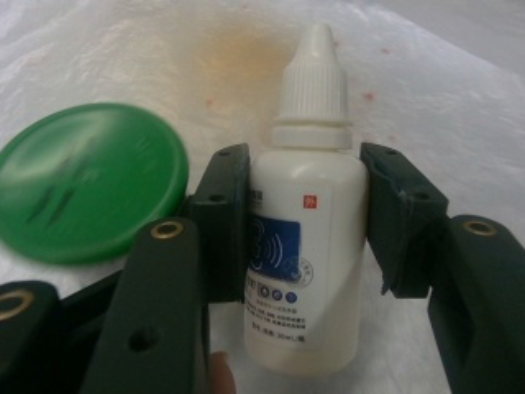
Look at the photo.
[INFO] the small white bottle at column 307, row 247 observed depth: 7.9 centimetres.
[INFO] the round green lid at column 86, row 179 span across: 3.8 centimetres.
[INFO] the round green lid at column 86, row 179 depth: 7.2 centimetres.
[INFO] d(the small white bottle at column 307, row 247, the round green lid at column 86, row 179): 4.8 centimetres.
